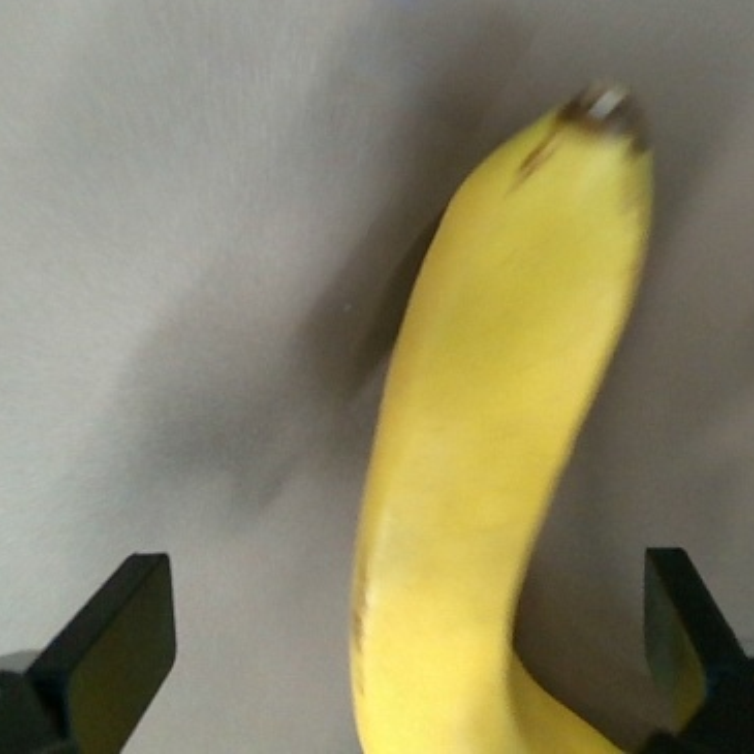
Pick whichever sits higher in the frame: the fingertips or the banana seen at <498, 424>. The banana seen at <498, 424> is higher in the frame.
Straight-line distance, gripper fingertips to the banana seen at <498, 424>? Measured from the fingertips, the banana seen at <498, 424> is 5.0 cm away.
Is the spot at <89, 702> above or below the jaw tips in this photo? In the photo, the spot at <89, 702> is below the jaw tips.
